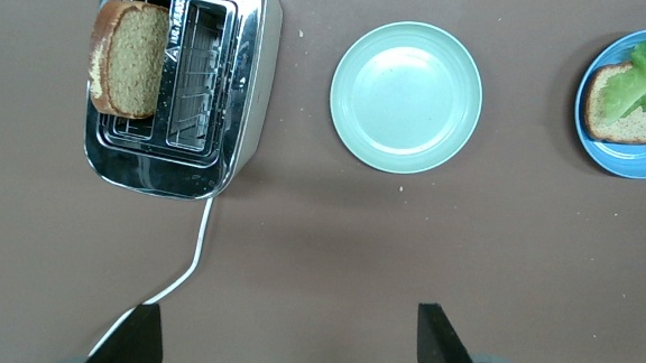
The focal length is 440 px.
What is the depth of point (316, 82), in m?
0.590
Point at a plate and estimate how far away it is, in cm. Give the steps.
Pixel: (406, 92)
Endpoints: (405, 21), (405, 173)
Size in pixels = 173 - 21 = 152 px
Real size: about 19.9 cm
Depth = focal length * real size / size in pixels = 440 * 19.9 / 152 = 57.6 cm
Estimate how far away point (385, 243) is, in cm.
62.9
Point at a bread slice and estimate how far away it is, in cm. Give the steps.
Pixel: (129, 37)
Endpoints: (116, 115), (134, 1)
Size in pixels = sqrt((134 - 116)^2 + (115 - 1)^2) = 115 px
Real size: about 10.1 cm
Depth = focal length * real size / size in pixels = 440 * 10.1 / 115 = 38.6 cm
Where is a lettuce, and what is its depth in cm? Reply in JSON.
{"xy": [645, 86], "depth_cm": 55.9}
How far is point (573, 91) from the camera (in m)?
0.591
